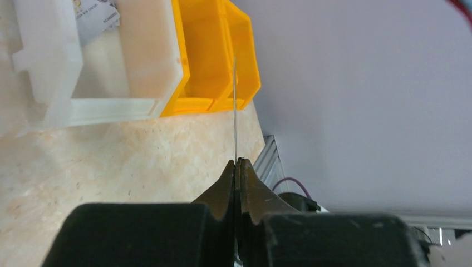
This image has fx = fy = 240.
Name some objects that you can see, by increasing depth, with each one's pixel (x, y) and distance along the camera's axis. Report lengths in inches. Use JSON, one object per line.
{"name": "white plastic bin", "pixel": [132, 71], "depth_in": 11.4}
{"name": "yellow plastic bin", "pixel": [211, 33], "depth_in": 14.7}

